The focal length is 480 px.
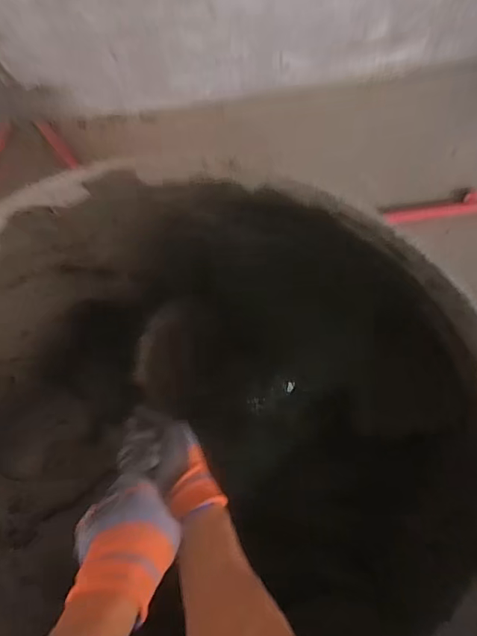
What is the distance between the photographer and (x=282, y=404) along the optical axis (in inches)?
27.25

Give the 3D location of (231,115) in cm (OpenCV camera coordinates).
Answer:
(-1.6, -31.2, 81.7)

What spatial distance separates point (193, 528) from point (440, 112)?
2.265 ft

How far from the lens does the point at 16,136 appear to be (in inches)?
31.85

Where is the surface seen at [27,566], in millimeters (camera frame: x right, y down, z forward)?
(-271, 322, 557)

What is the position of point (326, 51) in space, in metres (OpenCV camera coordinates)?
(0.112, -0.343, 0.698)

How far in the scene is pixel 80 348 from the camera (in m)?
0.630

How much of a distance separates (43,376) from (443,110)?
69.0 cm

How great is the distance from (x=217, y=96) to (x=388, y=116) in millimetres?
261

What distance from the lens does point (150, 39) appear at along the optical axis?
63.5 cm

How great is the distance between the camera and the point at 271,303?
0.647 m

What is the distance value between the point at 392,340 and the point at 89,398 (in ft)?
1.312

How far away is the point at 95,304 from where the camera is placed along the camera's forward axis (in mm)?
623

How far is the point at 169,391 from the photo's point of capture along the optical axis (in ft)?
2.200

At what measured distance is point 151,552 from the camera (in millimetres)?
363

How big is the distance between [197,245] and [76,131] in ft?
1.209

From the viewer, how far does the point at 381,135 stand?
31.13 inches
